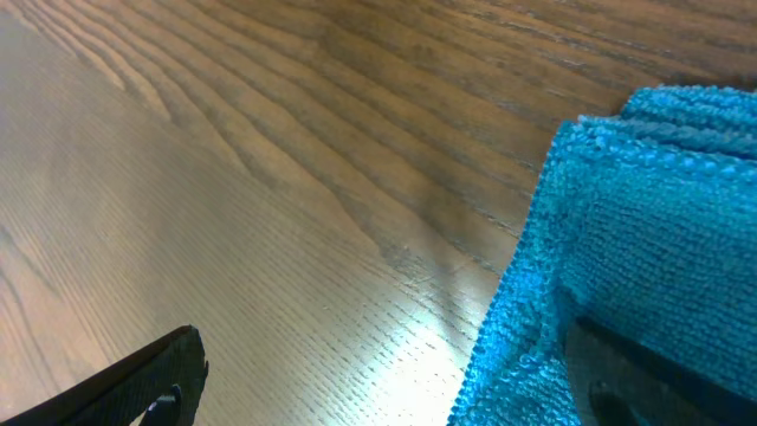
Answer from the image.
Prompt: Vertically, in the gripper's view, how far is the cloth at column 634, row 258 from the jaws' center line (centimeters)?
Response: up 2.0 centimeters

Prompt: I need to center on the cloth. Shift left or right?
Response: right

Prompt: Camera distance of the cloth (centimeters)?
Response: ~9.6 centimeters

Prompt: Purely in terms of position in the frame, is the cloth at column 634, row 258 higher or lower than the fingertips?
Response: higher

